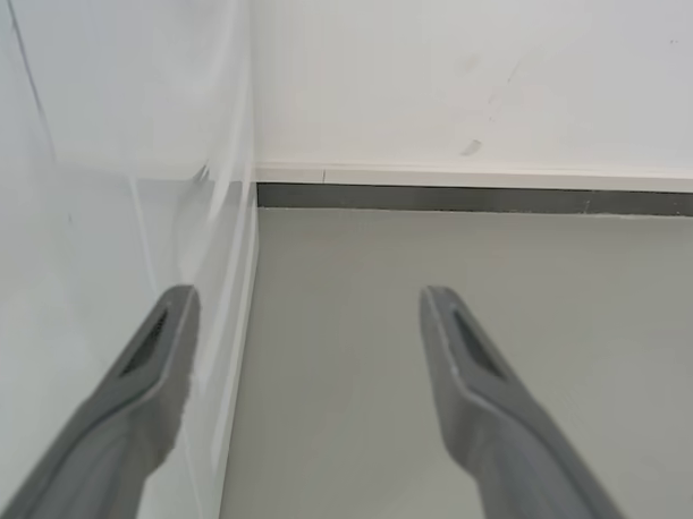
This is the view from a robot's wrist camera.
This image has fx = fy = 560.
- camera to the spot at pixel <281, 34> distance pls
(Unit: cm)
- About 72.4cm from the camera.
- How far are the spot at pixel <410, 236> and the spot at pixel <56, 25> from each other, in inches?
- Looks like 27.8in.
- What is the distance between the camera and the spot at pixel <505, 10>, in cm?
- Around 70.9cm.
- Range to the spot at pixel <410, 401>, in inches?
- I'd estimate 23.7in.
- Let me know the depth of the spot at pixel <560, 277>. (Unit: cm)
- Approximately 77.6cm.
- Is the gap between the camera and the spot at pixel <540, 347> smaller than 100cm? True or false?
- true
